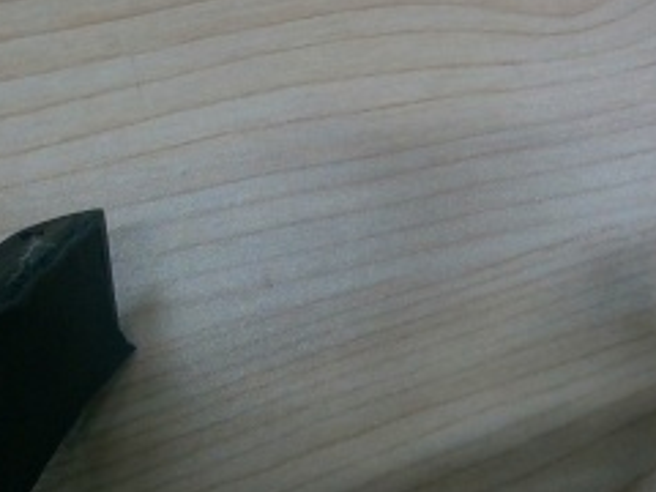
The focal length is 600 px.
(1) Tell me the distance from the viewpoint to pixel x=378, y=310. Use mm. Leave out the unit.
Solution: 101
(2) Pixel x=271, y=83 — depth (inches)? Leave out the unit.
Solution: 4.7
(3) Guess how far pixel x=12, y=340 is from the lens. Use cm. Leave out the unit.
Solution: 6.8
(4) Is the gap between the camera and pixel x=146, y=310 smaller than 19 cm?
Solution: Yep.
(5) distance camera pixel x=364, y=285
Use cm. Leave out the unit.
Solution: 10.3
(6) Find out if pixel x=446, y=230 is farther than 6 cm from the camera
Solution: Yep.
